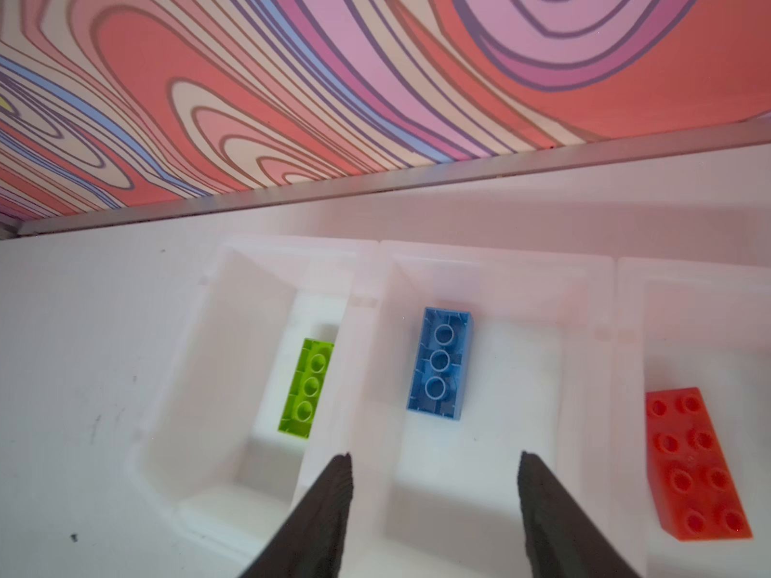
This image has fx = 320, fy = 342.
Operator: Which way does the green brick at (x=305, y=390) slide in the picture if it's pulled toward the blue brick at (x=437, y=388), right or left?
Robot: right
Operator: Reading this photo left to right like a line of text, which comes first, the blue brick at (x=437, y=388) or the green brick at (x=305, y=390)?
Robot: the green brick
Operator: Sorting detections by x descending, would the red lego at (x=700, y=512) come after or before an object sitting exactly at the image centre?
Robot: before
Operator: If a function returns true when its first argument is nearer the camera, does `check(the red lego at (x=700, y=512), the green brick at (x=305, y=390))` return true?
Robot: yes
